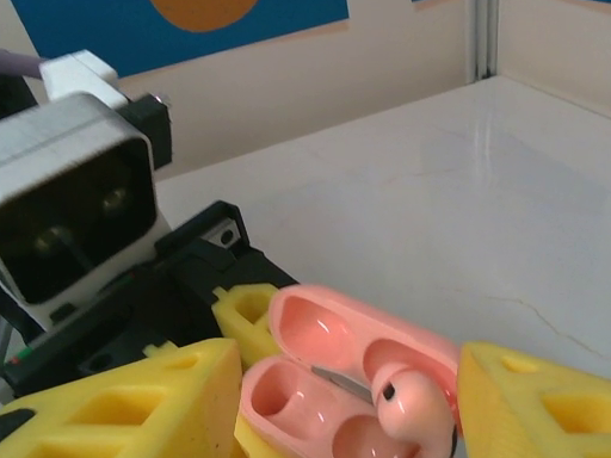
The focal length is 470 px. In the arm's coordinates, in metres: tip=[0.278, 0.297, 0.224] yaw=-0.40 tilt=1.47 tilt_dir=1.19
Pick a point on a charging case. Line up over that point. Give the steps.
Charging case: pixel (306, 396)
Going straight down, the gripper lands at: (364, 435)
Gap right in the picture ≈ -0.014 m
Gap up in the picture ≈ 0.010 m
Picture right, in the arm's axes = (cos(yaw), sin(yaw)) = (cos(-0.40), sin(-0.40)) = (0.921, -0.389)
Picture up, in the arm's axes = (-sin(yaw), cos(yaw)) = (0.389, 0.921)
Move = gap right × picture right + gap up × picture up = -0.014 × (0.921, -0.389) + 0.010 × (0.389, 0.921) = (-0.009, 0.015) m
Target = tip + move = (0.278, 0.297) + (-0.009, 0.015) = (0.269, 0.312) m
Length of the move = √((-0.009)² + 0.015²) = 0.017 m
Lined up already (within 0.02 m)? 0.017 < 0.02, so yes
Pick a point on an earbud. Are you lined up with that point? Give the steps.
Earbud: pixel (414, 414)
Going straight down, the gripper lands at: (364, 435)
Gap right in the picture ≈ 0.012 m
Gap up in the picture ≈ -0.005 m, ignoring height (the point only appears above the landing spot because of the viewpoint)
Picture right, in the arm's axes = (cos(yaw), sin(yaw)) = (cos(-0.40), sin(-0.40)) = (0.921, -0.389)
Picture up, in the arm's axes = (-sin(yaw), cos(yaw)) = (0.389, 0.921)
Move = gap right × picture right + gap up × picture up = 0.012 × (0.921, -0.389) + (-0.005) × (0.389, 0.921) = (0.009, -0.009) m
Target = tip + move = (0.278, 0.297) + (0.009, -0.009) = (0.287, 0.288) m
Length of the move = √(0.009² + (-0.009)²) = 0.013 m
Lined up (within 0.02 m)? 0.013 < 0.02, so yes
